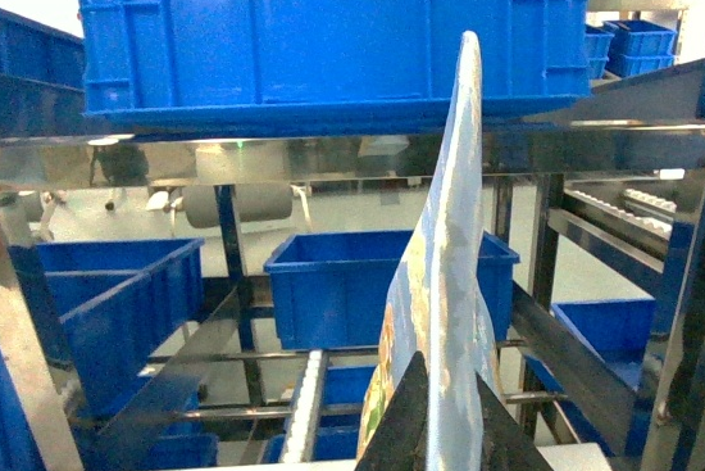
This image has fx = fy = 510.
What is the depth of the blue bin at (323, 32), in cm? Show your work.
True span ≈ 39.4 cm
Edges: (86, 32), (583, 32)
Span in pixels = 583 − 86 = 497 px
Depth = focal length × true span / span in pixels = 510 × 39.4 / 497 = 40.4 cm
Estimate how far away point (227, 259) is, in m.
1.173
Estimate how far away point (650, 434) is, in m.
0.593
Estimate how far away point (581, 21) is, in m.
0.414
